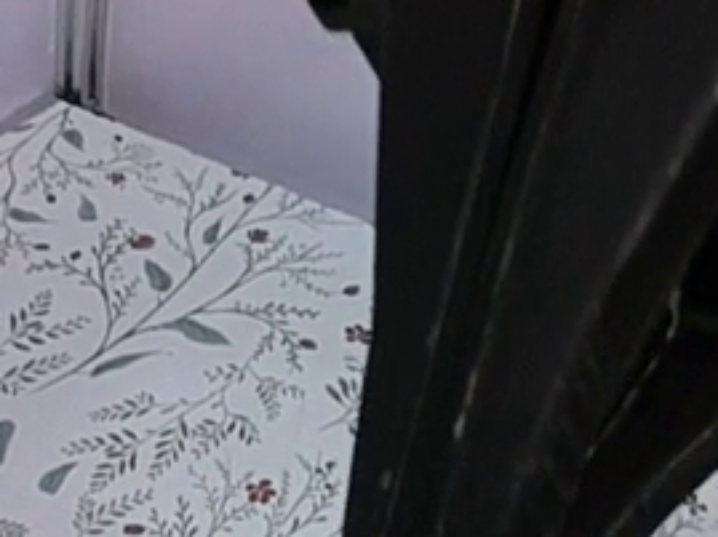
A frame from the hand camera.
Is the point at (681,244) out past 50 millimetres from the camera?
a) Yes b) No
a
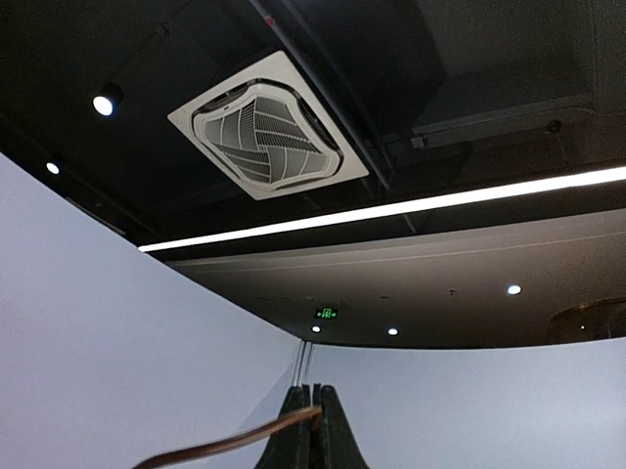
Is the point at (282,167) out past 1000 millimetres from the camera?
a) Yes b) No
a
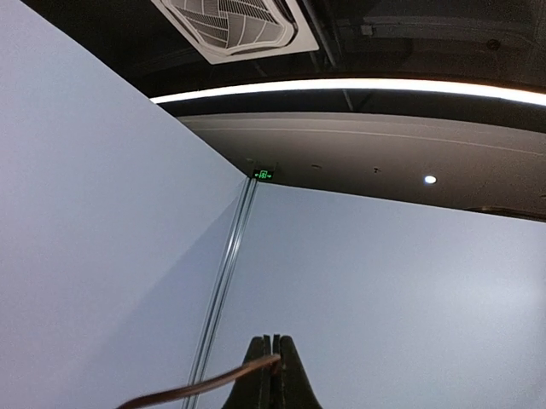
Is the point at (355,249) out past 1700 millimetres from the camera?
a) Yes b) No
b
